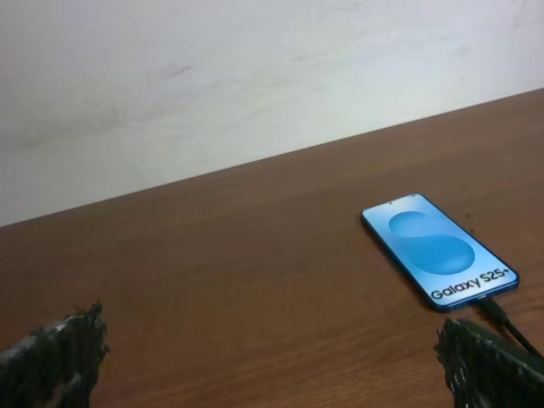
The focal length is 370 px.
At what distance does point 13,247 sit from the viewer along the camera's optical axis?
1.832 feet

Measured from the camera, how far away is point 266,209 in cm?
48.7

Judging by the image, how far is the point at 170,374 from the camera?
0.299 meters

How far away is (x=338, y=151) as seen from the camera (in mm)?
591

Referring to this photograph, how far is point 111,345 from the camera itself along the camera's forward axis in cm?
34.1

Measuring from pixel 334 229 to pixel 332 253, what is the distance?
4.2 centimetres

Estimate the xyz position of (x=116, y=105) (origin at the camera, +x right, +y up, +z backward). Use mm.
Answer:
(-239, 150, -568)

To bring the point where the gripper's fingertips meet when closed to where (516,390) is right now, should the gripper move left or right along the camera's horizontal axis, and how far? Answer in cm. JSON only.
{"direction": "right", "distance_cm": 4.6}

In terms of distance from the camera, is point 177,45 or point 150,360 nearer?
point 150,360

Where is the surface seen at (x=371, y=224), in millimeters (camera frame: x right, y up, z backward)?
(107, -23, -397)

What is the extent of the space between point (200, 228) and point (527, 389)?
1.450ft

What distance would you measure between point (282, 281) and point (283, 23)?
0.385 m

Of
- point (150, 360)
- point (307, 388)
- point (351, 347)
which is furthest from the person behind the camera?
point (150, 360)

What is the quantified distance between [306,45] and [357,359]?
17.98 inches

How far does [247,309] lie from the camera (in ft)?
1.119

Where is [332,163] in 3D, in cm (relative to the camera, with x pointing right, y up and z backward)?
(9.2, 6.1, -56.0)

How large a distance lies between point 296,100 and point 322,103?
4.4cm

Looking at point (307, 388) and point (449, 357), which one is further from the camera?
point (307, 388)

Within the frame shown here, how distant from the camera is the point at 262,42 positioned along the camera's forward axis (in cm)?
54.9

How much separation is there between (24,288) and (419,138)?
0.583m

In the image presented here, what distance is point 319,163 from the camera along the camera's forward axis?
570 millimetres

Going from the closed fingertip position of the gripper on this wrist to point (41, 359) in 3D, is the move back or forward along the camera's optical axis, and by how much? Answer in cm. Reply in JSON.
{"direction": "back", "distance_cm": 1.8}

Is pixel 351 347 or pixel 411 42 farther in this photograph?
pixel 411 42

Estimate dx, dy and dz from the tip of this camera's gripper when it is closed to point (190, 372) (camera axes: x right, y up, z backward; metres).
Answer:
(-0.066, -0.101, -0.200)

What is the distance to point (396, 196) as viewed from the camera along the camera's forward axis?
0.446 meters

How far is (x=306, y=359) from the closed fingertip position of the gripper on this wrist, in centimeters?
20.7

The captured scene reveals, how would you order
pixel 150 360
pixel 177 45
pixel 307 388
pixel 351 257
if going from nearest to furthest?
pixel 307 388, pixel 150 360, pixel 351 257, pixel 177 45
